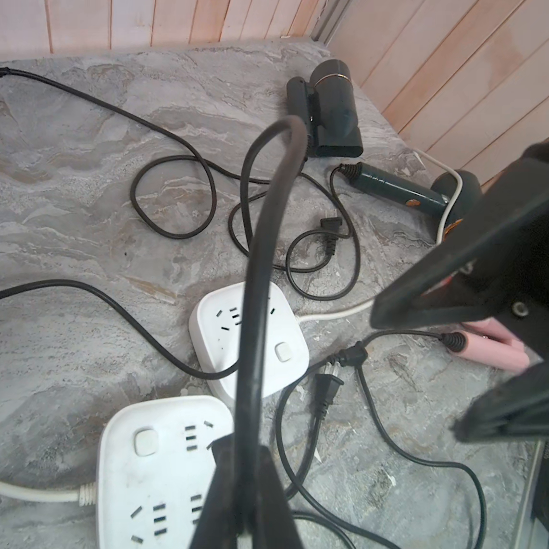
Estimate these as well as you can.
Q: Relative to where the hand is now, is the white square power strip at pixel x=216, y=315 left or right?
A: left
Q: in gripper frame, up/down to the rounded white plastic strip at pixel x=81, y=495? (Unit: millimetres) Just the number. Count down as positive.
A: 117
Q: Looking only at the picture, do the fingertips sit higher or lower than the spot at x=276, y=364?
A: lower
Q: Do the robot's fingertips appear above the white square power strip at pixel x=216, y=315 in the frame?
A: no
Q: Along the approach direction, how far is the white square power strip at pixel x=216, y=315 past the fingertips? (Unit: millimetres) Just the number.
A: 174
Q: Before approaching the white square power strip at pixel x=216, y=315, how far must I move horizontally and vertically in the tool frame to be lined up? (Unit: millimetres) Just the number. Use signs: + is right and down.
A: [-25, 65]
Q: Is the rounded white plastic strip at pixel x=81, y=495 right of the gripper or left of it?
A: left
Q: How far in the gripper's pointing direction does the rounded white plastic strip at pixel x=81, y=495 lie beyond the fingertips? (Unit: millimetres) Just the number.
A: 62
